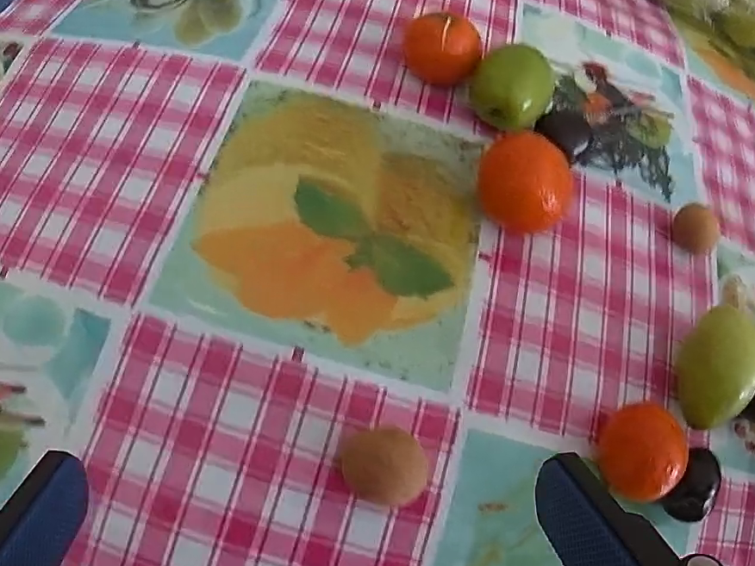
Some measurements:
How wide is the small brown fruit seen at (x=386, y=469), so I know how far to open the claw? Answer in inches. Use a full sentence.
The small brown fruit seen at (x=386, y=469) is roughly 1in across.

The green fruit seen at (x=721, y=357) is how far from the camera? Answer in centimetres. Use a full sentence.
Looking through the camera, the green fruit seen at (x=721, y=357) is about 16cm away.

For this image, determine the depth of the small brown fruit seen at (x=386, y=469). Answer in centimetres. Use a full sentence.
In camera coordinates, the small brown fruit seen at (x=386, y=469) has a depth of 16cm.

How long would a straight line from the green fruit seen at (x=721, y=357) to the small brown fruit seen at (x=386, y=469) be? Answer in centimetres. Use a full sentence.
The straight-line distance between the green fruit seen at (x=721, y=357) and the small brown fruit seen at (x=386, y=469) is 14cm.

